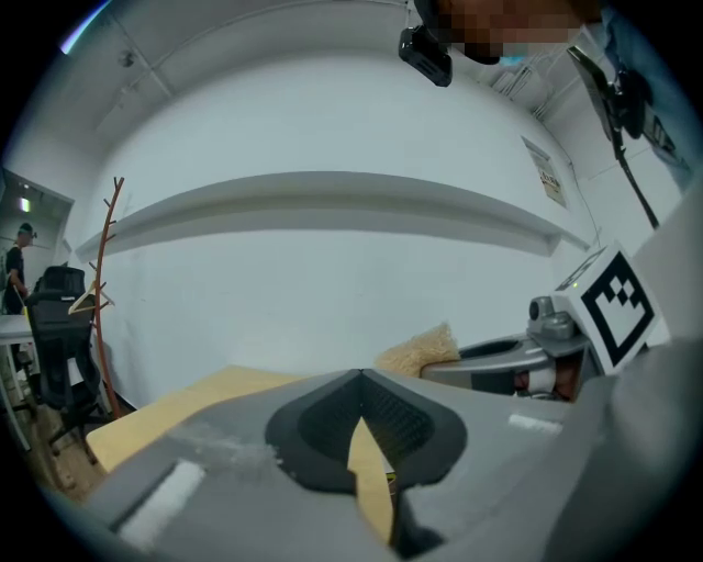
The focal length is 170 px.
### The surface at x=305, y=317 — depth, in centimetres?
Maybe 60.6 cm.

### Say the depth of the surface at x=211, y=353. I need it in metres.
Roughly 0.577 m from the viewpoint.

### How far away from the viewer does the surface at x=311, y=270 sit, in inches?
Somewhere near 24.3 in.

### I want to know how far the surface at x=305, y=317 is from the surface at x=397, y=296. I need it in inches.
Estimated: 14.0 in.

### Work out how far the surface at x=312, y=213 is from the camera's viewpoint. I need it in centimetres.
It's roughly 63.0 cm from the lens.

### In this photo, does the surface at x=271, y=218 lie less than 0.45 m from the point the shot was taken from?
No

